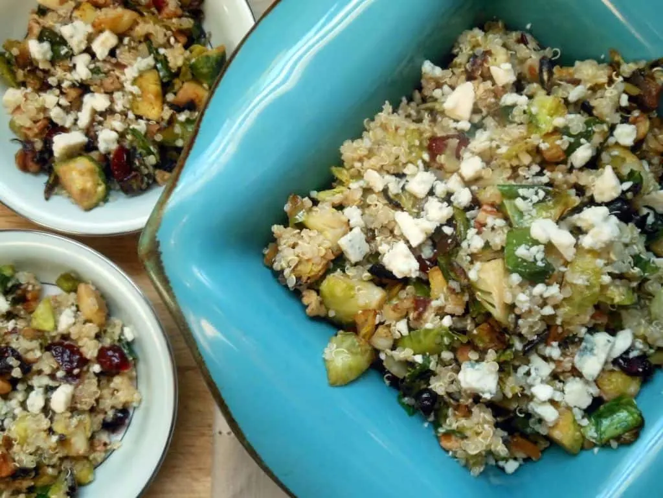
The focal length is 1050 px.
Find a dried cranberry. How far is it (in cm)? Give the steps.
Position in the image: (634, 364)
Edge pixels: (614, 360), (653, 369)
Size in pixels = sqrt((653 - 614)^2 + (369 - 360)^2) = 40 px
Physical size ≈ 1.3 cm
Distance = focal length * physical size / size in pixels = 1050 * 1.3 / 40 = 34.1 cm
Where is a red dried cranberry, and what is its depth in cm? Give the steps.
Position in the image: (67, 356)
Edge pixels: (50, 343), (82, 367)
Size in pixels = sqrt((82 - 50)^2 + (367 - 343)^2) = 40 px
Physical size ≈ 1.6 cm
Distance = focal length * physical size / size in pixels = 1050 * 1.6 / 40 = 42.0 cm
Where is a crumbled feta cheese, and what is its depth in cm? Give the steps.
Position in the image: (593, 354)
Edge pixels: (583, 376), (604, 332)
Size in pixels = sqrt((604 - 583)^2 + (376 - 332)^2) = 49 px
Physical size ≈ 1.5 cm
Distance = focal length * physical size / size in pixels = 1050 * 1.5 / 49 = 32.1 cm
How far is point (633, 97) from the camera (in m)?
0.334
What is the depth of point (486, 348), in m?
0.330
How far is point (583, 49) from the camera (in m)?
0.342
